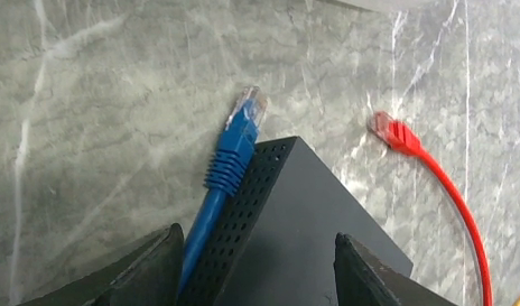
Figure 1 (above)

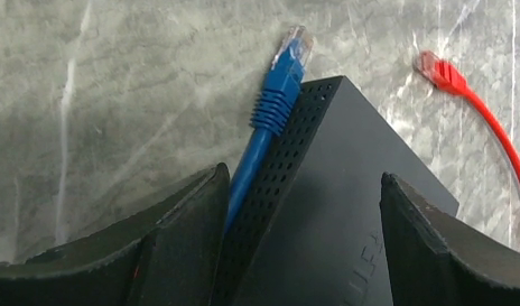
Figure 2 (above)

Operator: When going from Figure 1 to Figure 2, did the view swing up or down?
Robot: down
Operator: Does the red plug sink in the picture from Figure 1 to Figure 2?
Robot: no
